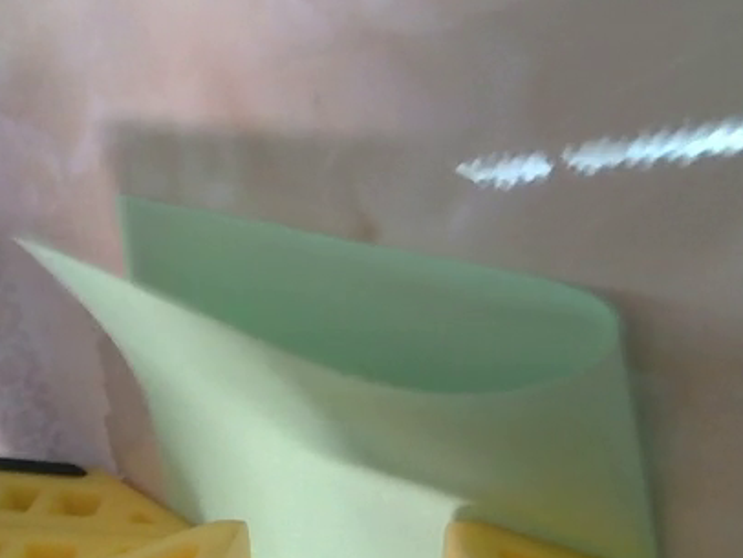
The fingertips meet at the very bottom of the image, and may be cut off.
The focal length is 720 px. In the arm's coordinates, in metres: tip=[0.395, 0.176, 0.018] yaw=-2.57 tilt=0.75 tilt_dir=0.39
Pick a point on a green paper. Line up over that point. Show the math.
Green paper: at (352, 394)
Where the gripper would land: (391, 524)
Error right in the image ≈ -0.006 m
Error up in the image ≈ 0.018 m
Image right, in the arm's axes = (cos(yaw), sin(yaw)) = (cos(-2.57), sin(-2.57)) = (-0.841, -0.541)
Image up, in the arm's axes = (-sin(yaw), cos(yaw)) = (0.541, -0.841)
Move = error right × image right + error up × image up = -0.006 × (-0.841, -0.541) + 0.018 × (0.541, -0.841) = (0.015, -0.012) m
Target = tip + move = (0.395, 0.176) + (0.015, -0.012) = (0.410, 0.164) m
Length of the move = √(0.015² + (-0.012)²) = 0.019 m
Lined up to begin with (within 0.02 m)? 0.019 < 0.02, so yes
